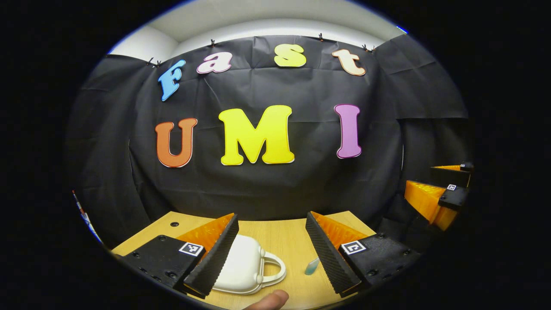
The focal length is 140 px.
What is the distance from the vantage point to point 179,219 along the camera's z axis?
0.559 meters

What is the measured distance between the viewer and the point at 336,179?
622 millimetres

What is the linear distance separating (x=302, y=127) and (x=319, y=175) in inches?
10.22

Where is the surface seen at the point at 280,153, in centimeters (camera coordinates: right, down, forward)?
(2.7, -2.4, 59.7)

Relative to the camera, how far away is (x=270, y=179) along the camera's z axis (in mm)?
606

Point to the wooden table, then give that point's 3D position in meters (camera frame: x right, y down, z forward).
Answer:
(284, 239), at (0.042, 0.377, 0.476)

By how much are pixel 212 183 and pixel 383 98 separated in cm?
112.2

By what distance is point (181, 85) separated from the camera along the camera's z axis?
21.85 inches

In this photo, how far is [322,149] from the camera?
1.970 ft

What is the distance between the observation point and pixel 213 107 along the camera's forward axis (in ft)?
1.899

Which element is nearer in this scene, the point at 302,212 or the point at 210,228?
the point at 210,228

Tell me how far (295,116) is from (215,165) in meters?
0.442

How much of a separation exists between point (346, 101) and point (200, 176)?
849 mm

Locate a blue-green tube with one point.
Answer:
[311,266]

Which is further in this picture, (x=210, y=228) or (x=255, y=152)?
(x=255, y=152)

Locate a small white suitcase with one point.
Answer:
[241, 269]

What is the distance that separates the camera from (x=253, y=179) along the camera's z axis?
604 mm

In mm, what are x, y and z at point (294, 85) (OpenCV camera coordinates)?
(97, -405, 580)

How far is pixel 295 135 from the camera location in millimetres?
595
